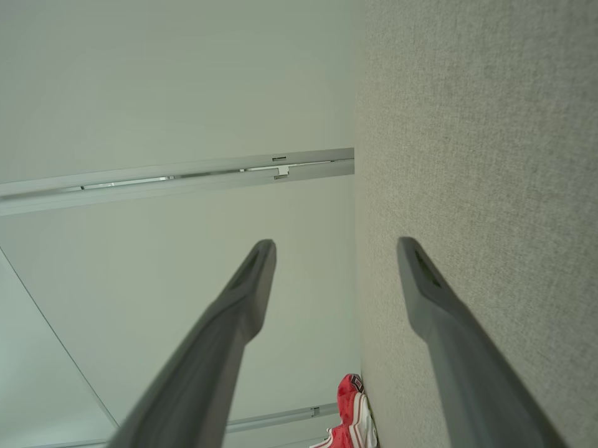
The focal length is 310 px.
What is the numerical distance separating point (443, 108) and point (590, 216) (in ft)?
0.315

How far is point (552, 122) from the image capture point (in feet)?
0.335

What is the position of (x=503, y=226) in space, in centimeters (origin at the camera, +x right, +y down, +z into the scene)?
(9.6, 0.1, 13.5)

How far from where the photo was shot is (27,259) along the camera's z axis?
823 millimetres

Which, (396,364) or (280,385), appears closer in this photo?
(396,364)

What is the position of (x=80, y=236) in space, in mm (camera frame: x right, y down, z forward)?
(-548, 32, 806)

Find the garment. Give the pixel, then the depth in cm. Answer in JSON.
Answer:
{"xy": [351, 410], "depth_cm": 51.6}

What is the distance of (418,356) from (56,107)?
836 mm

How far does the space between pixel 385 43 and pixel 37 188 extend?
85.5 centimetres

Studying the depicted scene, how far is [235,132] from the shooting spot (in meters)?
0.727

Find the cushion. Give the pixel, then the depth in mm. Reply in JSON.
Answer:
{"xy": [549, 186], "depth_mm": 108}

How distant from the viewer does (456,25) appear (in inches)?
5.66

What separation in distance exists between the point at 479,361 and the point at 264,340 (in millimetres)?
1007

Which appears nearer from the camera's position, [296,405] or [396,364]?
[396,364]

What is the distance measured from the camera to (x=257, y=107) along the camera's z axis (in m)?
0.706

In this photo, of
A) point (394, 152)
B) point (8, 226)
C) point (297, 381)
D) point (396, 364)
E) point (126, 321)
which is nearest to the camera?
point (394, 152)

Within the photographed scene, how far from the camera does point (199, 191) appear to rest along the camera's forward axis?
0.776m

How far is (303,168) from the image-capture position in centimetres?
76.7

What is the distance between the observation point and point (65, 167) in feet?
2.407
